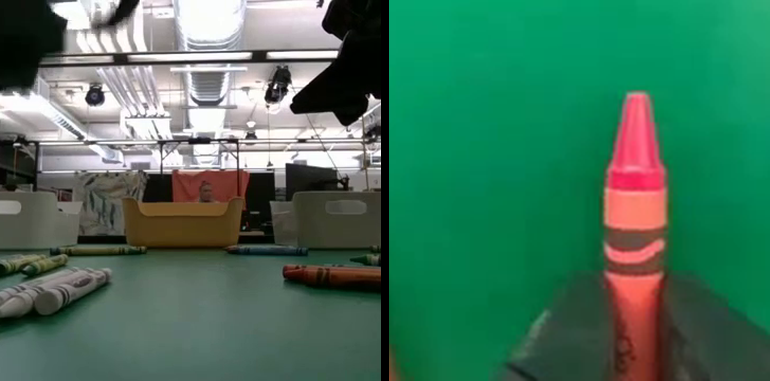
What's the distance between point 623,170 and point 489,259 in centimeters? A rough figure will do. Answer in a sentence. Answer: Going straight from point 623,170 to point 489,259 covers 3cm.
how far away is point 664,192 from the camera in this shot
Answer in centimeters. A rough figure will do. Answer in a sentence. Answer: Along the camera's viewing axis, point 664,192 is 10cm out.
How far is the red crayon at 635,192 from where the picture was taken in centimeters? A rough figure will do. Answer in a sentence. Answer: The camera sees the red crayon at 635,192 at a depth of 10cm.
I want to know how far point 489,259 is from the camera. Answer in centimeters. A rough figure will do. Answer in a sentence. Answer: Point 489,259 sits 11cm from the camera.
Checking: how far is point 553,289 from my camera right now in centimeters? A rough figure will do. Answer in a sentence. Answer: The distance between the lens and point 553,289 is 12cm.
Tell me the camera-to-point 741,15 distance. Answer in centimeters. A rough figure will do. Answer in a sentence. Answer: The depth of point 741,15 is 11cm.
